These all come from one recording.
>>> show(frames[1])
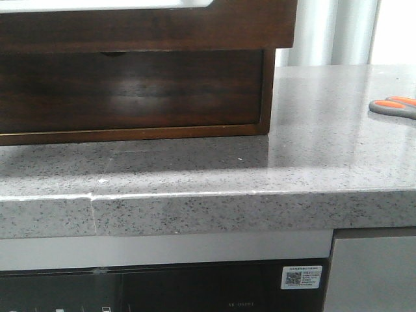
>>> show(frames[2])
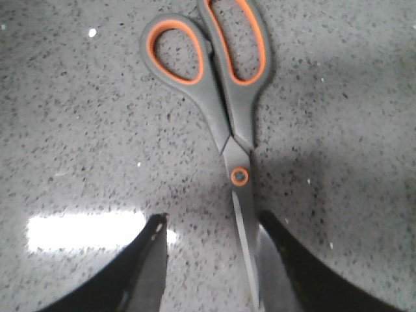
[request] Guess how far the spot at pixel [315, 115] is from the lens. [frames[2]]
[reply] Roughly 201mm from the viewpoint.
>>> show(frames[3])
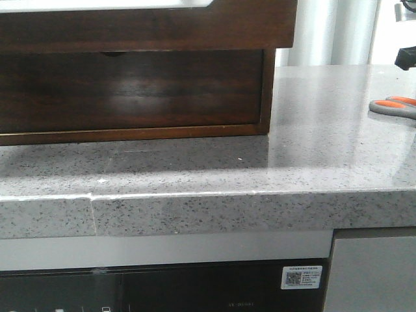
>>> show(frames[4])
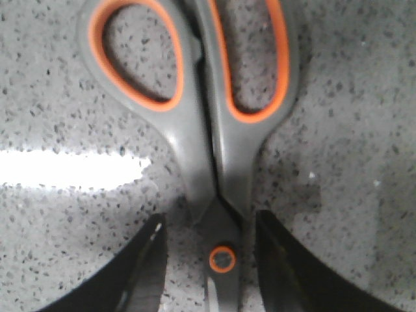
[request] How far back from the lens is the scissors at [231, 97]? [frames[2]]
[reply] Maybe 192mm.
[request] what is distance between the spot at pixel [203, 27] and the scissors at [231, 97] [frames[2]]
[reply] Around 49mm.
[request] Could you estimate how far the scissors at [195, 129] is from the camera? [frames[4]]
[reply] Approximately 120mm.
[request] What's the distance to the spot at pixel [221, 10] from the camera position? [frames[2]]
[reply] The spot at pixel [221, 10] sits about 203mm away.
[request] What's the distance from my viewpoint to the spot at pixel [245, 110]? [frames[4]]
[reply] It's 125mm away.
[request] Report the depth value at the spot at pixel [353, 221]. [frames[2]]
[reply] 197mm.
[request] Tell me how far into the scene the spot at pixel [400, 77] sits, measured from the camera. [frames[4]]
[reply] Roughly 131mm from the viewpoint.
